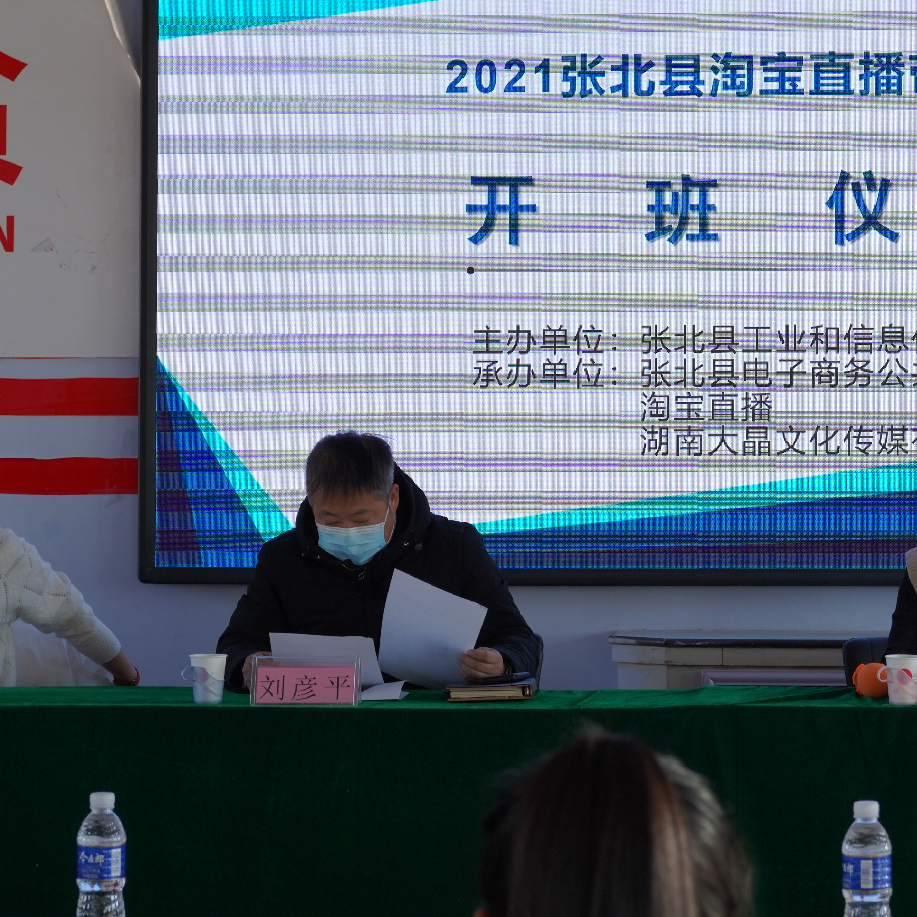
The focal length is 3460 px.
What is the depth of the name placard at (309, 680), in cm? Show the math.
Edges: (247, 682), (357, 682)
Physical size ≈ 20.5 cm
Apparent size = 357 - 247 = 110 px
Distance = focal length * physical size / apparent size = 3460 * 20.5 / 110 = 644.8 cm
